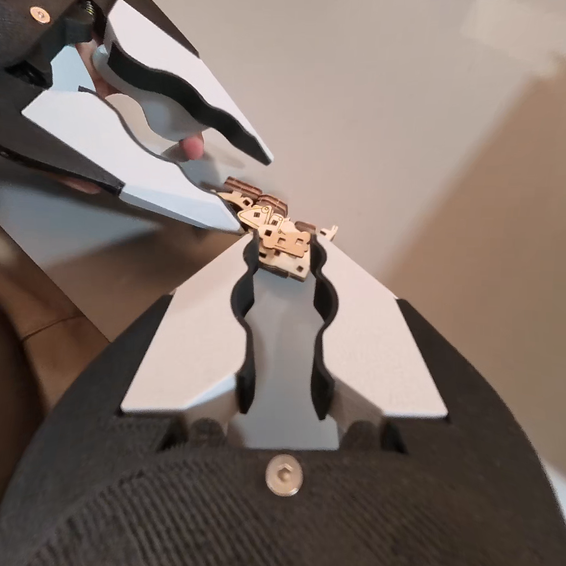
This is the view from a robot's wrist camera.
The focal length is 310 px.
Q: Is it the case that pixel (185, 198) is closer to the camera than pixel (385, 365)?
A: no
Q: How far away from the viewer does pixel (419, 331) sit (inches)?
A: 3.2 inches
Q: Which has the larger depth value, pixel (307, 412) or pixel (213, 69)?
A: pixel (213, 69)
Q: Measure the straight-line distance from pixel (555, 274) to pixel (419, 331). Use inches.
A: 6.4 inches
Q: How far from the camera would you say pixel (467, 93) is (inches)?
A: 9.0 inches
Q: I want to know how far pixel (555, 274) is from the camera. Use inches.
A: 7.2 inches
